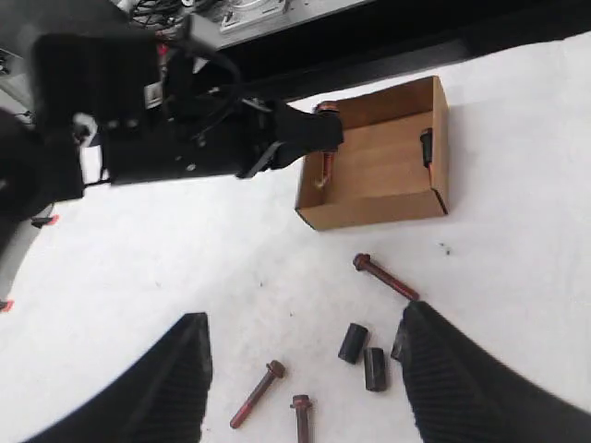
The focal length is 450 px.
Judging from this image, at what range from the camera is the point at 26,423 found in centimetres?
57.7

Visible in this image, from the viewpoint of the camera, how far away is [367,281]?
460mm

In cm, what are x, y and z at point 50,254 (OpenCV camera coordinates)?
(-40.6, 8.6, 75.1)

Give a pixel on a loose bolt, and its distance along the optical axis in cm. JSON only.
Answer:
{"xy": [385, 278], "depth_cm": 44.0}

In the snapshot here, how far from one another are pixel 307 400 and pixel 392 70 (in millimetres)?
437

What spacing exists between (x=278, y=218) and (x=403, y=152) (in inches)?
6.66

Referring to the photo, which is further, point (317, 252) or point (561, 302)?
point (317, 252)

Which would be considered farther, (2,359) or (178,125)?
(2,359)

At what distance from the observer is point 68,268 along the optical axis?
2.321 ft

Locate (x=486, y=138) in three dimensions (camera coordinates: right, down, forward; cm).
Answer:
(20.0, -6.7, 48.2)

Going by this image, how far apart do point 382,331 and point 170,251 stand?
0.324 meters

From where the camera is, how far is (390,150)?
53.6 cm

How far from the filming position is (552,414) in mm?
70

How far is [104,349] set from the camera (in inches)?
22.88

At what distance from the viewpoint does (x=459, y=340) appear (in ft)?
0.313

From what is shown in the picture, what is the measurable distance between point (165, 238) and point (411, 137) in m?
0.359

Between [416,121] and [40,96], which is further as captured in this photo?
[416,121]

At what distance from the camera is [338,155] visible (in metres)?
0.571
